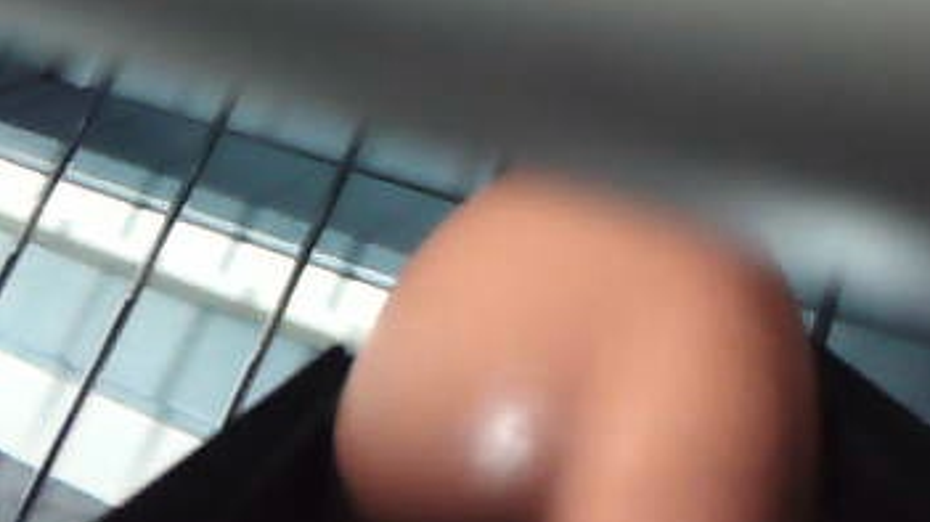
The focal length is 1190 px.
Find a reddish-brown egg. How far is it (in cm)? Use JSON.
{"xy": [576, 425], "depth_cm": 8.6}
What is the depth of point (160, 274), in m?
0.215
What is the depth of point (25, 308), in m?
0.223
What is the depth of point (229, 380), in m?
0.204
